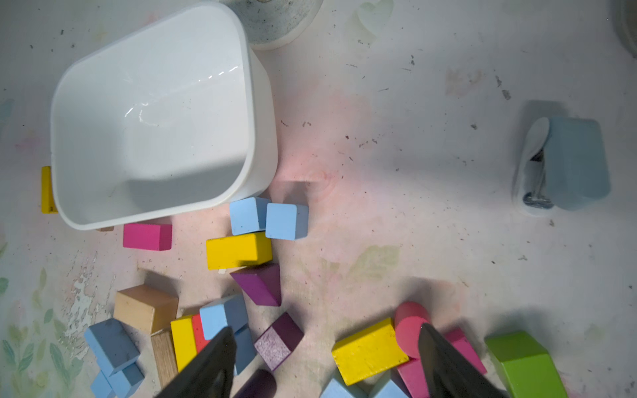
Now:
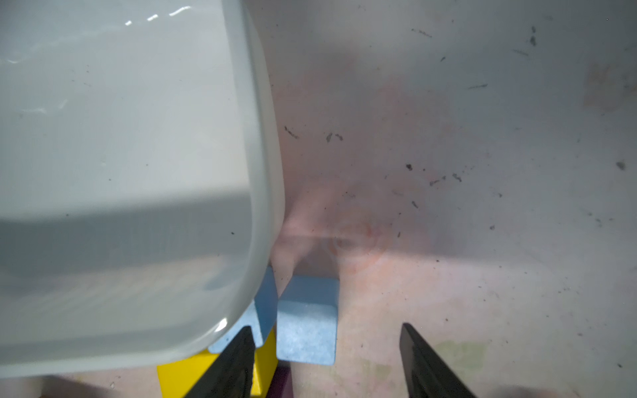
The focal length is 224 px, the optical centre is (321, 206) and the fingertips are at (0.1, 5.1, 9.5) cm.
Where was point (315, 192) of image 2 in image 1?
[296, 155]
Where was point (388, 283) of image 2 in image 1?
[337, 207]
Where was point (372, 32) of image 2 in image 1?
[326, 68]
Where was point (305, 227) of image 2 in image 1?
[290, 175]
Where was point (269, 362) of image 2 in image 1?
[264, 248]
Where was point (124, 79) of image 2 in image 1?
[204, 104]
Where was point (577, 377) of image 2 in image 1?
[463, 271]
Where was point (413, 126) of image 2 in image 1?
[349, 114]
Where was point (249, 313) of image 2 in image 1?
[253, 209]
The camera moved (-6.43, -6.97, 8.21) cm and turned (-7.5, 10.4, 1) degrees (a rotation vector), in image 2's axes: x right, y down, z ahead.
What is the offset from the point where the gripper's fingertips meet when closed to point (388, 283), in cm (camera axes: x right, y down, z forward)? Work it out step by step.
In image 1: (337, 207)
Lens distortion: small
Without the rotation = (337, 207) rotated by (7.5, -10.4, -1) degrees = (296, 177)
Shift in y = 177 - 283 = -106 px
Pixels from centre = 177 - 206 = -29 px
Depth = (focal length * move down - pixels from centre * move ahead) / shift = (224 * (-6.97) - (-29) * 8.21) / (-106) = (-1561.28 - (-238.09)) / (-106) = -1323.19 / (-106) = 12.5 cm
Right of the camera ≈ 3.7 cm
Down from the camera ≈ 4.0 cm
From the fingertips = (right, down, depth) - fingertips = (3.7, 4.0, 12.5) - (0.1, 5.1, 9.5) = (3.6, -1.1, 3.0) cm
Would closing now pinch that exact spot? no
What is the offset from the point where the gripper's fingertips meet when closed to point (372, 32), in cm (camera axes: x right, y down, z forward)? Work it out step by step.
In image 1: (326, 68)
Lens distortion: small
Without the rotation = (326, 68) rotated by (7.5, -10.4, -1) degrees = (280, 22)
Shift in x = 280 - 372 = -92 px
Pixels from centre = 280 - 321 = -41 px
Depth = (focal length * move right - pixels from centre * move ahead) / shift = (224 * (-6.43) - (-41) * 8.21) / (-92) = (-1440.32 - (-336.61)) / (-92) = -1103.71 / (-92) = 12.0 cm
Right of the camera ≈ 2.7 cm
Down from the camera ≈ -8.7 cm
From the fingertips = (right, down, depth) - fingertips = (2.7, -8.7, 12.0) - (0.1, 5.1, 9.5) = (2.6, -13.8, 2.5) cm
Would closing now pinch that exact spot? no
